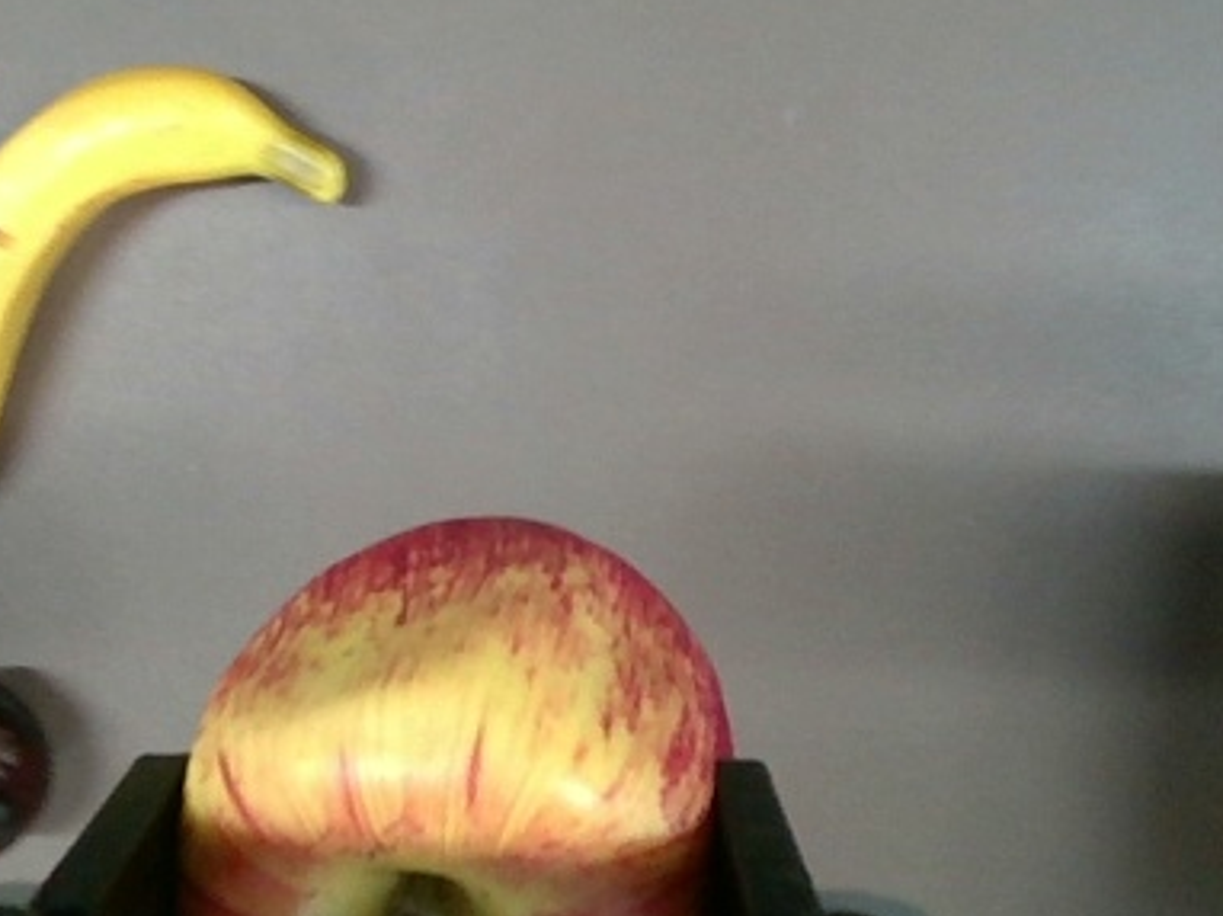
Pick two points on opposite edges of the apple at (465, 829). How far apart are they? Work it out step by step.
Actual size: about 5.9 cm
Opposite edges: (183, 821), (708, 836)
Apparent size = sqrt((708 - 183)^2 + (836 - 821)^2) = 525 px
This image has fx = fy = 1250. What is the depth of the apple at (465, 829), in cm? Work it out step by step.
Depth = focal length * actual size / apparent size = 1250 * 5.9 / 525 = 14.0 cm
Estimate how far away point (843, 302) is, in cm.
40.5
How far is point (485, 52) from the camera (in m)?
0.409
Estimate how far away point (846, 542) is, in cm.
41.1
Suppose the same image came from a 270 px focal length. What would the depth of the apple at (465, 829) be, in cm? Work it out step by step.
Depth = focal length * actual size / apparent size = 270 * 5.9 / 525 = 3.0 cm
